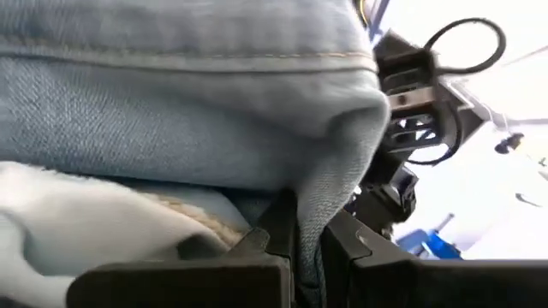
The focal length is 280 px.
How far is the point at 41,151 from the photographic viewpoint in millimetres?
80

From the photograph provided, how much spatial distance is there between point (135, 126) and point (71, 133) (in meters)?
0.017

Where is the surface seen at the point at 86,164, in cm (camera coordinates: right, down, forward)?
(-5.8, 0.3, 8.4)

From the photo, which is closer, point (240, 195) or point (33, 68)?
point (33, 68)

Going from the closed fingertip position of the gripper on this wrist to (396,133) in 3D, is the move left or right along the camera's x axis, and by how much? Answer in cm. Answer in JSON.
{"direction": "right", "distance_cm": 6.7}

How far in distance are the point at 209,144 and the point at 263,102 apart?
24 mm

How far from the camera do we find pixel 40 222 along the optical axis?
0.076m

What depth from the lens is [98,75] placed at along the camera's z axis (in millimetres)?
79

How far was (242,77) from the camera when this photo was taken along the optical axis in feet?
0.266

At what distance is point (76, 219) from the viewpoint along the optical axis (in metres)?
0.078

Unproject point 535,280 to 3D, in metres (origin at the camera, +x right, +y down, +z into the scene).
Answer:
(0.033, 0.016, 0.035)

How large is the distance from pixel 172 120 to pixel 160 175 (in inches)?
0.75

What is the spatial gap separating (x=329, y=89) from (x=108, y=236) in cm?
7.9

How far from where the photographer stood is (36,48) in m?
0.076

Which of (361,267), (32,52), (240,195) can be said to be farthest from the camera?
(240,195)

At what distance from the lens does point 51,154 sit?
3.16 inches

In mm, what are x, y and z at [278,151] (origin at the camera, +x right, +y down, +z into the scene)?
(1, -2, 97)

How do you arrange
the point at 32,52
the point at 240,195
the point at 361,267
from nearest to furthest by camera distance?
the point at 361,267 < the point at 32,52 < the point at 240,195

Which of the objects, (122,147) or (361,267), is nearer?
(361,267)

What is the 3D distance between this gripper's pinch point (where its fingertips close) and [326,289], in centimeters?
3.8

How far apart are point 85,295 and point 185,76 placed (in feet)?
0.199

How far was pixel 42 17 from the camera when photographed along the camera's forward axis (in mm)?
75

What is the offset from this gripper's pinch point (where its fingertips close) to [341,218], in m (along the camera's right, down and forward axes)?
(0.008, -0.001, -0.030)

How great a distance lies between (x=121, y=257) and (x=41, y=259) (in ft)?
0.066

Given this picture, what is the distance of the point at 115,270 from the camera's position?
0.035 metres

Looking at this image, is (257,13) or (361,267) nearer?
(361,267)
